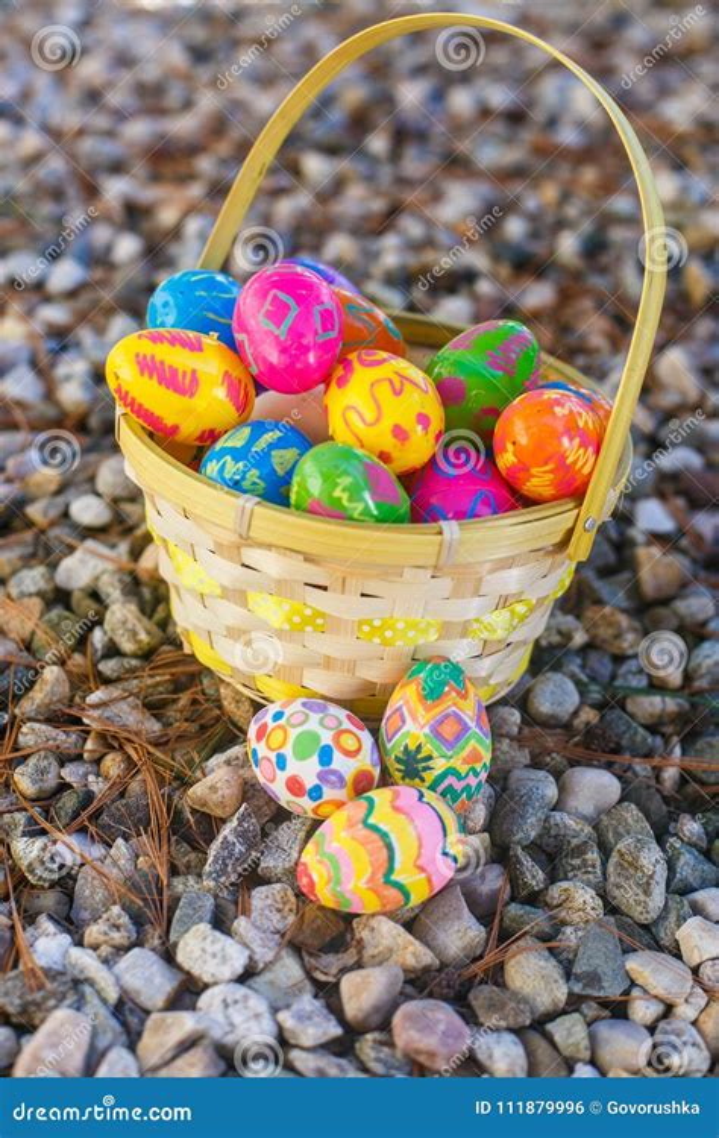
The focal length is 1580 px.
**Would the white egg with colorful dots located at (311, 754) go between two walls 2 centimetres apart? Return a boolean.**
False

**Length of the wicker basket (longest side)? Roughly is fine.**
25 centimetres.

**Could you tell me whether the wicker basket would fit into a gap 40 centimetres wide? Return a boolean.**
True

